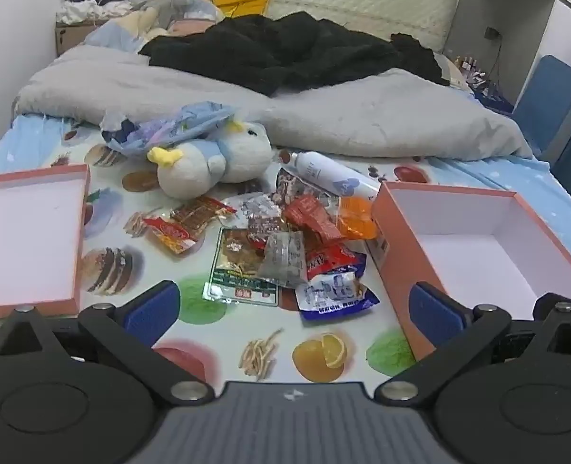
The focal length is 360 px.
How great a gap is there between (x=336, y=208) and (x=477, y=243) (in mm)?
338

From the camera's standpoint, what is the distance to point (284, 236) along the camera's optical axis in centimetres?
52.0

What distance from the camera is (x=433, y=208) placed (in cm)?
61.4

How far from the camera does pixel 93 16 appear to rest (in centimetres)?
134.8

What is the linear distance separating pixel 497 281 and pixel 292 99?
0.608 m

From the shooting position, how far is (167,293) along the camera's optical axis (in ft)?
0.426

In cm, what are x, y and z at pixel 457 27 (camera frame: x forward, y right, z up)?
(181.0, 110.8, 129.2)

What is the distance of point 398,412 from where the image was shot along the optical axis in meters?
0.056

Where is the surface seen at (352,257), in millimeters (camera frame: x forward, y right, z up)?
(550, 105, -41)

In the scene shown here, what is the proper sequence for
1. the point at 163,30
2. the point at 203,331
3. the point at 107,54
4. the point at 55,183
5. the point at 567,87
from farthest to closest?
the point at 567,87 > the point at 163,30 > the point at 107,54 > the point at 55,183 > the point at 203,331

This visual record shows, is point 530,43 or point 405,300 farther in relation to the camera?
point 530,43

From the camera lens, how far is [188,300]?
0.465 m

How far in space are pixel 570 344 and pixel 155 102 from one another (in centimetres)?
80.7

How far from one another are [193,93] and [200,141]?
0.852 ft

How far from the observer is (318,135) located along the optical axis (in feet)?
2.499

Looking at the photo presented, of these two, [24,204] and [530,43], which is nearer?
[24,204]

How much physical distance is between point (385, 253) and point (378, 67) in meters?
0.713

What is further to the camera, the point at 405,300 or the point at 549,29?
the point at 549,29

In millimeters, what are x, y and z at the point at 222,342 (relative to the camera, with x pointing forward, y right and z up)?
(425, -78, -139)

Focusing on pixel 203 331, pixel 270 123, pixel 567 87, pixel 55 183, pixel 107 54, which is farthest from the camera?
pixel 567 87

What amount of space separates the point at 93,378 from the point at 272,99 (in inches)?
31.93

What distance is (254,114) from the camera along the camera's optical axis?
0.721m

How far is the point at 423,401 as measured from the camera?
0.059m
